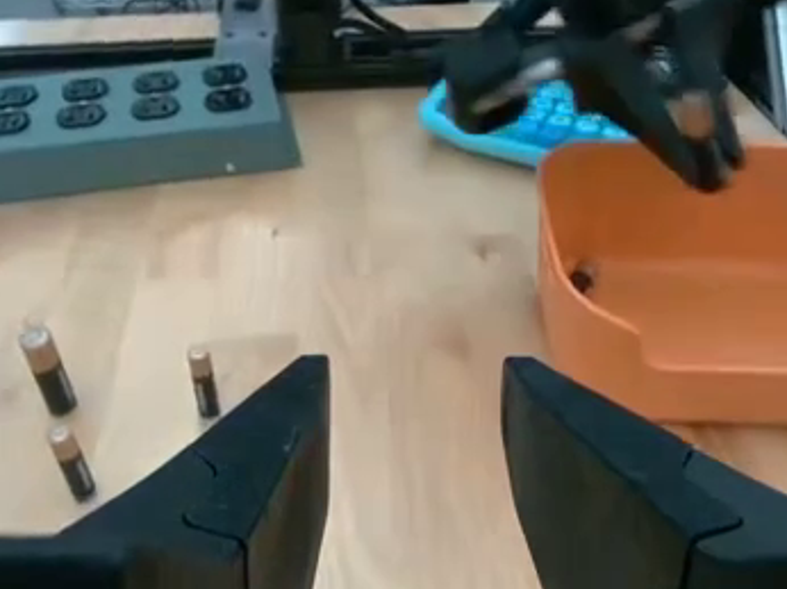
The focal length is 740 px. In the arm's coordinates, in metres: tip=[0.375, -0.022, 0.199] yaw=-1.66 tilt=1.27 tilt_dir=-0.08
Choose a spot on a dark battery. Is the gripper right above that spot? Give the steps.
Dark battery: at (64, 442)
Where the gripper would land: below the image
Offset right in the image ≈ -0.136 m
Offset up in the image ≈ 0.121 m
Image right, in the arm's axes = (cos(yaw), sin(yaw)) = (cos(-1.66), sin(-1.66)) = (-0.089, -0.996)
Image up, in the arm's axes = (-sin(yaw), cos(yaw)) = (0.996, -0.089)
Move = offset right × image right + offset up × image up = -0.136 × (-0.089, -0.996) + 0.121 × (0.996, -0.089) = (0.133, 0.125) m
Goal = tip + move = (0.375, -0.022) + (0.133, 0.125) = (0.508, 0.103) m
Length of the move = √(0.133² + 0.125²) = 0.183 m
Lined up (within 0.02 m)? 0.183 ≥ 0.02, so no
